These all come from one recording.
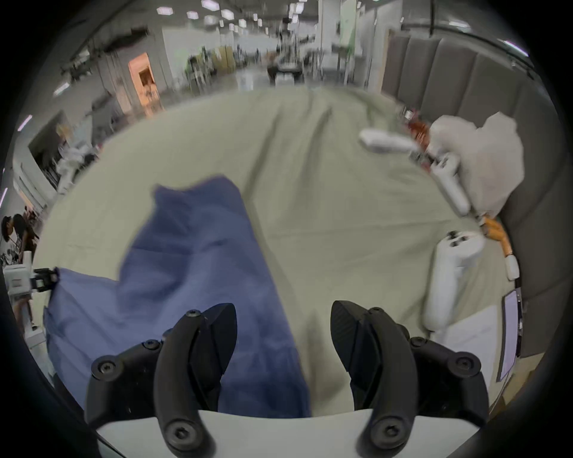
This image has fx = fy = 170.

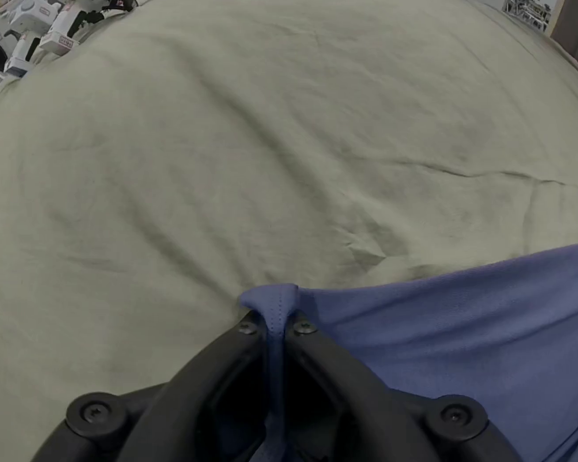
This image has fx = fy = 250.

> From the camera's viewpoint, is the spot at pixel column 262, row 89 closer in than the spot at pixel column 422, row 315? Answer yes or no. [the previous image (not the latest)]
No.
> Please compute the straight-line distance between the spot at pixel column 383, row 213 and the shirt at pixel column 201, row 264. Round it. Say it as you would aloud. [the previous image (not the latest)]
Twenty-one centimetres.
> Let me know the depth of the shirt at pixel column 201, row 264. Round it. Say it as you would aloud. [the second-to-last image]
Fifteen centimetres.
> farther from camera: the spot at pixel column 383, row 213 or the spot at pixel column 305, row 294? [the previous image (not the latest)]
The spot at pixel column 383, row 213.
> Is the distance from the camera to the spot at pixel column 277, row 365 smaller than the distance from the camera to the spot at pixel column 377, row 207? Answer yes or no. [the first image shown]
Yes.
